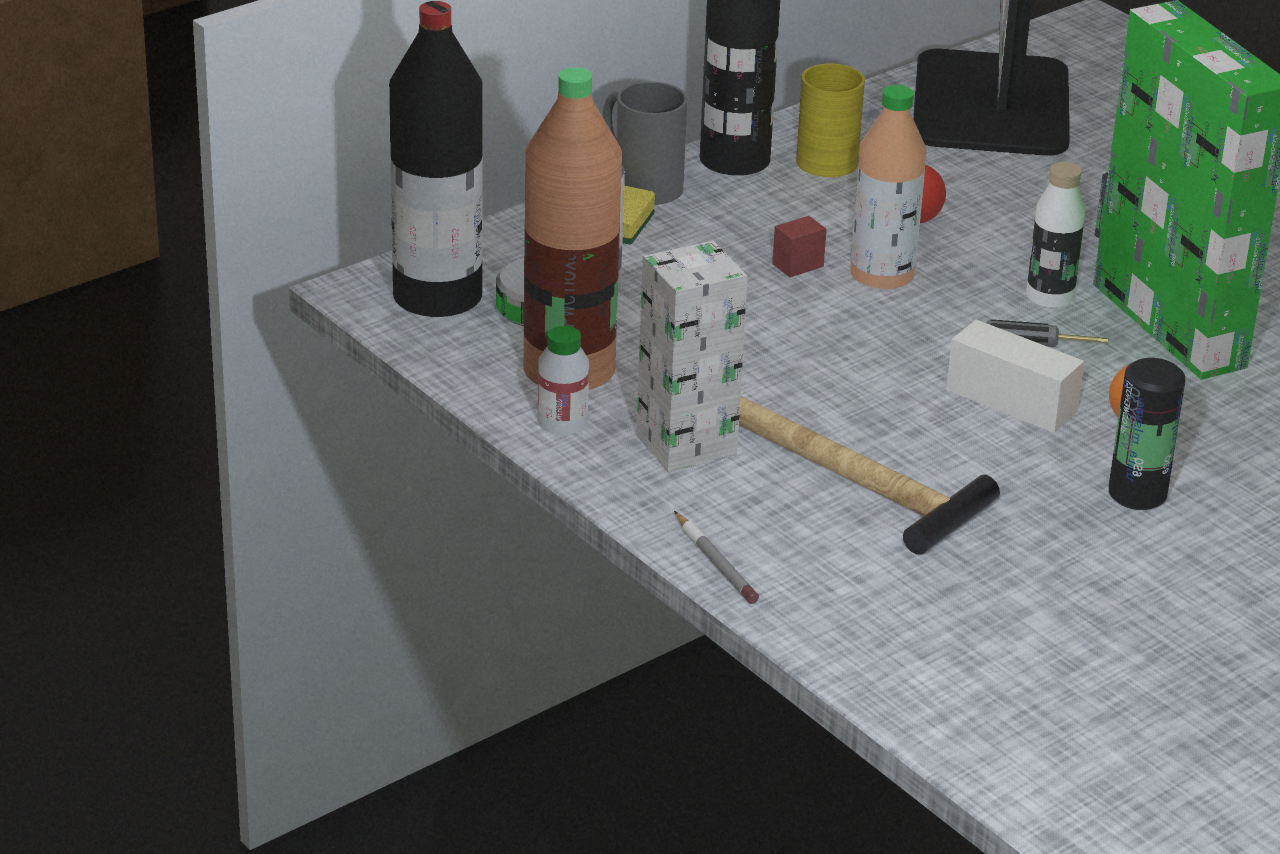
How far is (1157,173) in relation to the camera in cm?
287.4

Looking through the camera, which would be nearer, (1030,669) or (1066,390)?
(1030,669)

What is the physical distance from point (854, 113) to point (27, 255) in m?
1.710

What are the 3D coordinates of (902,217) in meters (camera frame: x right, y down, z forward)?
(0.258, -0.206, 2.964)

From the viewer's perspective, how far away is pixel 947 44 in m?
3.637

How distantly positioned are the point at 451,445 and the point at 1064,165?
833mm

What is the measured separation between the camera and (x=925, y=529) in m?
2.626

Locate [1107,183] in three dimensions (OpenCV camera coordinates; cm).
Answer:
(45.9, -23.9, 295.9)

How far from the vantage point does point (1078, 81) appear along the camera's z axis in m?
3.394

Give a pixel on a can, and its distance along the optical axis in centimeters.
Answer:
[1146,433], 265.3 centimeters

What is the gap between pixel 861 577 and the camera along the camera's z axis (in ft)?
8.556

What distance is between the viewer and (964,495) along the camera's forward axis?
8.756ft

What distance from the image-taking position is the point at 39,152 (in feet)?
14.342

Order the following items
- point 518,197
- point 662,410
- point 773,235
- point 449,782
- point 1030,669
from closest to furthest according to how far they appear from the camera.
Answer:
point 1030,669 < point 662,410 < point 773,235 < point 518,197 < point 449,782

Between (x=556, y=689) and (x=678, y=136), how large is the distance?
90.0 cm

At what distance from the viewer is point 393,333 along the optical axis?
9.551 feet

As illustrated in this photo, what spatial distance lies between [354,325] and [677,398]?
1.297ft

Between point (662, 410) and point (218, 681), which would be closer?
point (662, 410)

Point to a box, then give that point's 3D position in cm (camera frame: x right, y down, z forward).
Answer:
(1190, 188), at (51.7, -22.4, 282.9)
